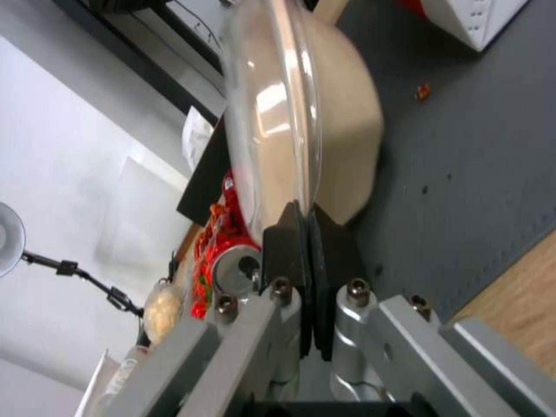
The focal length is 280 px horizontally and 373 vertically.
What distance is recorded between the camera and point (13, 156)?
2.413 ft

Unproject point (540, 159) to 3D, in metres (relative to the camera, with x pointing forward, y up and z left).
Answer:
(0.106, 0.014, -0.101)

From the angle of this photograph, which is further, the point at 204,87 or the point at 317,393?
the point at 204,87

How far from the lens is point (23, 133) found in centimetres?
71.3

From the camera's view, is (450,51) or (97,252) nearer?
(450,51)

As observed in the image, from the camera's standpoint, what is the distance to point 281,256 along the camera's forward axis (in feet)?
0.356

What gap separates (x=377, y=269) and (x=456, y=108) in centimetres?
8.0

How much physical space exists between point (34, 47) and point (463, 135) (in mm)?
923

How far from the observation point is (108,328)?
102.4 cm

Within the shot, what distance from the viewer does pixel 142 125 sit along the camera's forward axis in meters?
0.796

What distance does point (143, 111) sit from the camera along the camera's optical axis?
2.723ft

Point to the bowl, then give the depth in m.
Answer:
[324, 121], 0.140 m

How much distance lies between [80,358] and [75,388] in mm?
86

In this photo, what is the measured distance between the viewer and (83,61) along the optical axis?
0.767m

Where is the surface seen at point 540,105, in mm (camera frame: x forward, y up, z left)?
(114, 32, -109)

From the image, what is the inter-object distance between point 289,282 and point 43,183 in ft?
3.113

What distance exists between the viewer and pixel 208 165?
0.657m

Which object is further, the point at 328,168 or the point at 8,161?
the point at 8,161
